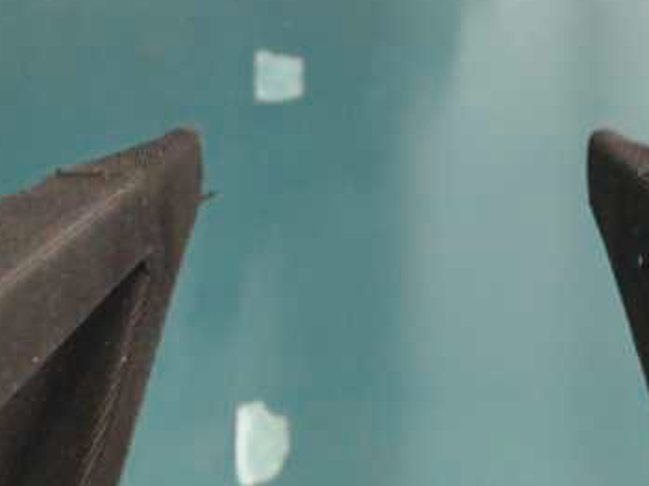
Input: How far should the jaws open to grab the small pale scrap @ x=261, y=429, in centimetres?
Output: For the small pale scrap @ x=261, y=429, the width is 1 centimetre.
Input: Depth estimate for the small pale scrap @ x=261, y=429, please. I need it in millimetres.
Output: The range from the camera to the small pale scrap @ x=261, y=429 is 243 millimetres.
